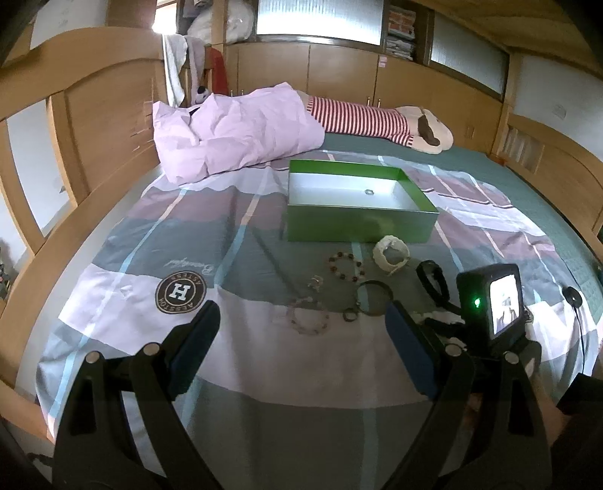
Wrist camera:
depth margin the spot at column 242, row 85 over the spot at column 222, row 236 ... 65 cm.
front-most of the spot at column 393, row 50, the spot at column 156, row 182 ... The spot at column 156, row 182.
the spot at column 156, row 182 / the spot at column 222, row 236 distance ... 33 cm.
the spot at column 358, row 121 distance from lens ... 96 cm.
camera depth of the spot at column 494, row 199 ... 62 cm.
